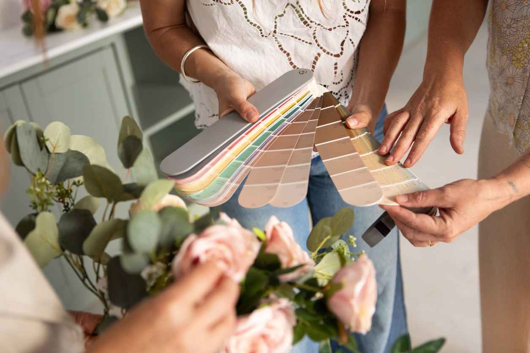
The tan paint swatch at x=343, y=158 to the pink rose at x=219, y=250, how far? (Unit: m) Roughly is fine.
0.40 m
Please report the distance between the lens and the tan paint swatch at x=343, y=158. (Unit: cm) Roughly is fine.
108 cm
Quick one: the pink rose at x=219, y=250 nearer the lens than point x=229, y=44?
Yes
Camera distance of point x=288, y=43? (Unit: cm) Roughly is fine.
127 cm
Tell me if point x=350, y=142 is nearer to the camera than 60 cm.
No
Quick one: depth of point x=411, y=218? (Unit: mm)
1042 mm
